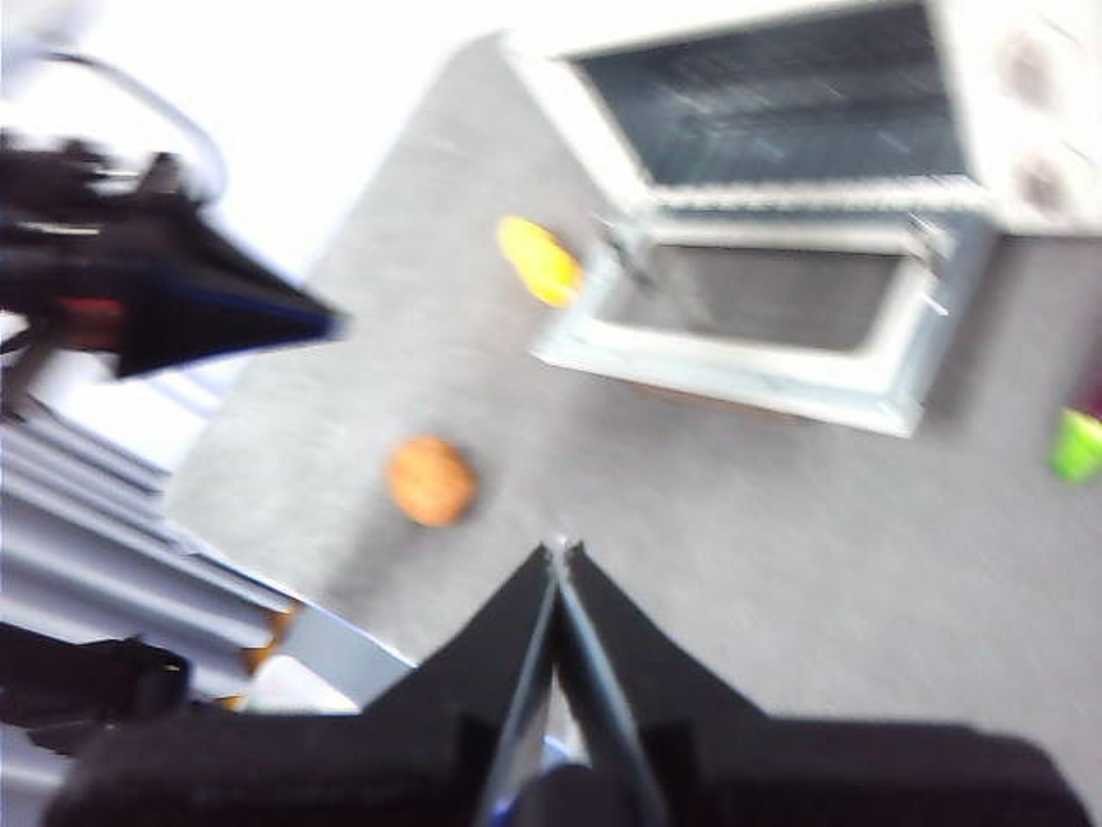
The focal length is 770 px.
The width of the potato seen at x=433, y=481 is 8 cm.
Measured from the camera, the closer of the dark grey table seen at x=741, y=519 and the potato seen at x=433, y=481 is the dark grey table.
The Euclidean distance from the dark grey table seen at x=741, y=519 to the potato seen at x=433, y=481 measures 24 cm.
